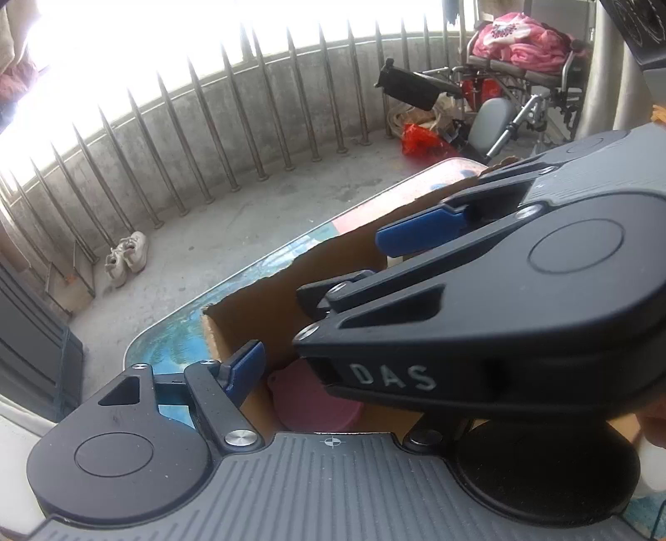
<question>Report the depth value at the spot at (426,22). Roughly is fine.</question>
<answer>1126 millimeters</answer>
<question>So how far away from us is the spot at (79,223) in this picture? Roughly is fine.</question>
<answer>1201 millimeters</answer>
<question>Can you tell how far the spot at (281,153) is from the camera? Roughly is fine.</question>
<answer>1523 millimeters</answer>
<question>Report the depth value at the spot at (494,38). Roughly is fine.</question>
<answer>778 millimeters</answer>
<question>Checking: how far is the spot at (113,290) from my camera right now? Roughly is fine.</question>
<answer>1165 millimeters</answer>
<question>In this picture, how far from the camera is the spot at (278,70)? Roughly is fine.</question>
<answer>1192 millimeters</answer>
